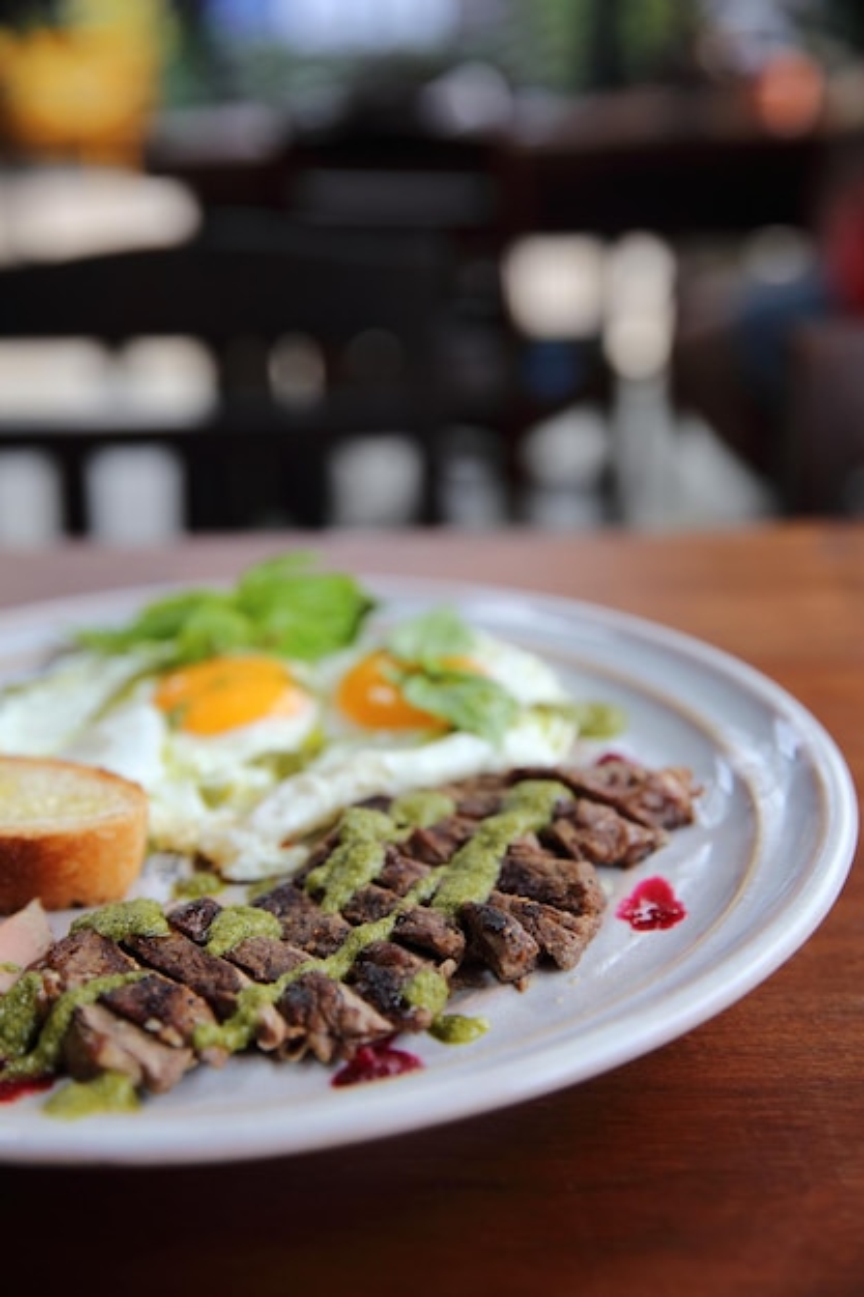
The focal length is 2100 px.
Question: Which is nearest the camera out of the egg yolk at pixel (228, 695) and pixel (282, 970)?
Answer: pixel (282, 970)

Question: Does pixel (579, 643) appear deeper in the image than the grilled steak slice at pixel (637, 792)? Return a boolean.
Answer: true

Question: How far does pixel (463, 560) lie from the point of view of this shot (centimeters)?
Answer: 66.6 centimeters

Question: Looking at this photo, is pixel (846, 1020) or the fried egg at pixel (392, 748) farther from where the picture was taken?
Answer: the fried egg at pixel (392, 748)

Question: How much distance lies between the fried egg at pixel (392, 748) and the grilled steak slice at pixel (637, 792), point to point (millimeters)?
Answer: 71 millimeters

